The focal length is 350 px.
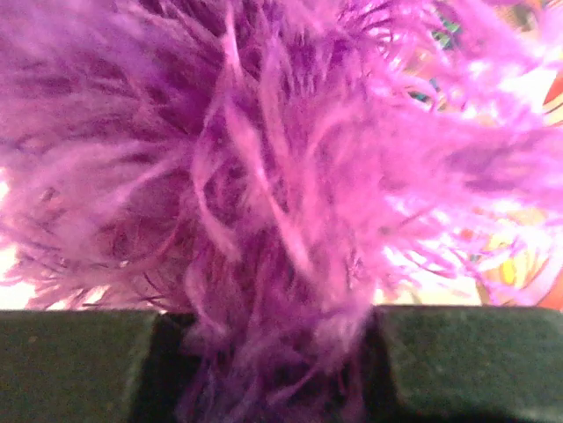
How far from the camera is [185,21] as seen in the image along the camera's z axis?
0.226 feet

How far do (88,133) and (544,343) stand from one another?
81 millimetres

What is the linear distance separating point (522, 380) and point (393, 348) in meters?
0.013

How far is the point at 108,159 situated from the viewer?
0.071 metres

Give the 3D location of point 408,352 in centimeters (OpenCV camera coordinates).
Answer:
(1.5, 1.6, 4.0)

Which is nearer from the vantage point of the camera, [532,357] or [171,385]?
[532,357]

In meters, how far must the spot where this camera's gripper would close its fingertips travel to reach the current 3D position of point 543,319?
0.119

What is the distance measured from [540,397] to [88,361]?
4.0cm

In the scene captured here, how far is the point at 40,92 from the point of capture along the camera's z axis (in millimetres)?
71

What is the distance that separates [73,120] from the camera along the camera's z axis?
7.1 centimetres

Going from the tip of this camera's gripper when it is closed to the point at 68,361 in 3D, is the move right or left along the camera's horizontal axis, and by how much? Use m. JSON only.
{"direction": "left", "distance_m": 0.018}

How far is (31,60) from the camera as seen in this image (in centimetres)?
7.0

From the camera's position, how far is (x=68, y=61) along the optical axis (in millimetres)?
70

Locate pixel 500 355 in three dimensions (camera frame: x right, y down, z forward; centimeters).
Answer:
(2.0, 1.3, 3.2)

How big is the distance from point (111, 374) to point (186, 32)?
6.3cm

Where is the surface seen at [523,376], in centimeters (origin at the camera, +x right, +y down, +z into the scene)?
(2.2, 1.5, 3.1)

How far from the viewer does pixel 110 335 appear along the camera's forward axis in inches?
1.34

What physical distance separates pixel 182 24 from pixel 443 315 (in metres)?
0.069

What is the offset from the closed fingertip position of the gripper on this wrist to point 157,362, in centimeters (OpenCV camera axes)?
(-1.5, 0.2, -10.4)

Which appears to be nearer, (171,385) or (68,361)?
(68,361)

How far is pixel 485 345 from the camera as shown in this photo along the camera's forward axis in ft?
0.106

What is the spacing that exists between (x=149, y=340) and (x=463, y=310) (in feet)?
0.117

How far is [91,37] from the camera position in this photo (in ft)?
0.227
